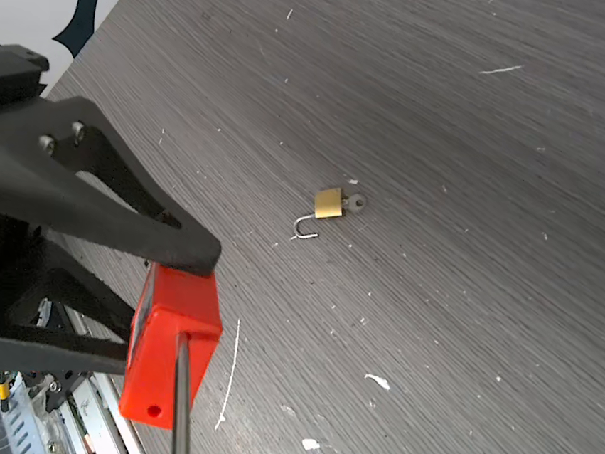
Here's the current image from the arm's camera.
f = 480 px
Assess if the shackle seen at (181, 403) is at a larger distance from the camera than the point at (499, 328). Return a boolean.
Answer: False
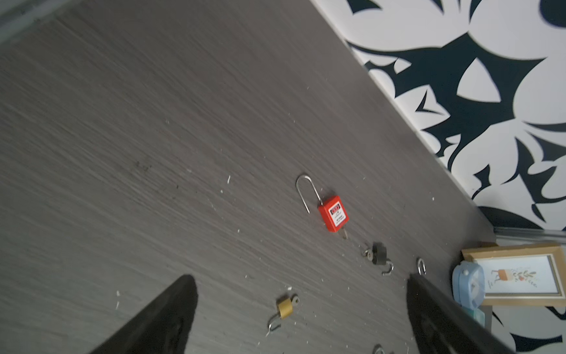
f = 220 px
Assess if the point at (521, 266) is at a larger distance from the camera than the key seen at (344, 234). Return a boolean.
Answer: True
